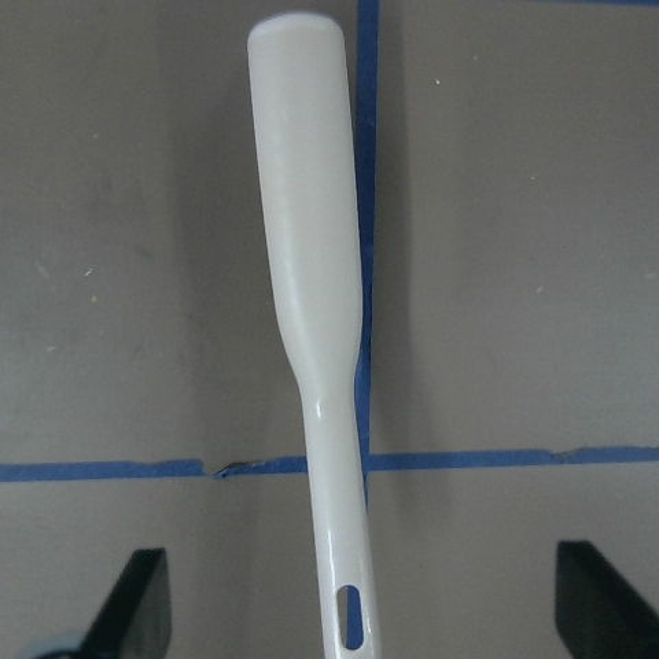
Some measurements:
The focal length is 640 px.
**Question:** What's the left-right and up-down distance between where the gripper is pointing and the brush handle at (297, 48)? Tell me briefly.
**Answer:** I'd say 1.8 cm left and 15.8 cm up.

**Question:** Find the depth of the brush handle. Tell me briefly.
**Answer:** About 24.8 cm.

